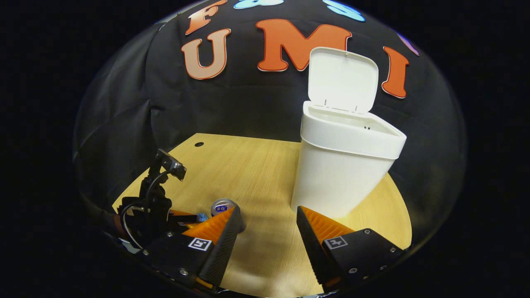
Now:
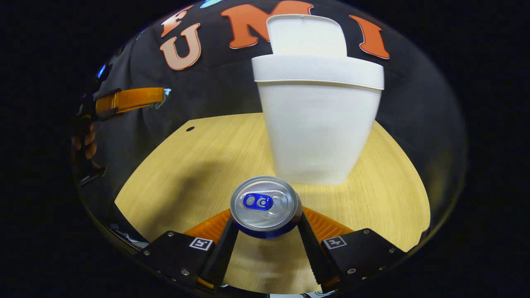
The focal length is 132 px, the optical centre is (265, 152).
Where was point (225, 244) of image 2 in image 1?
on the gripper
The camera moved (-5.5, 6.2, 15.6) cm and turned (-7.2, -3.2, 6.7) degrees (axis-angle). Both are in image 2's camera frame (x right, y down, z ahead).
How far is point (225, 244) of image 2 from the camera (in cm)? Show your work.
Same point in image 1: it moves with the camera, so can't triangulate
Estimated depth ≈ 7.5 cm
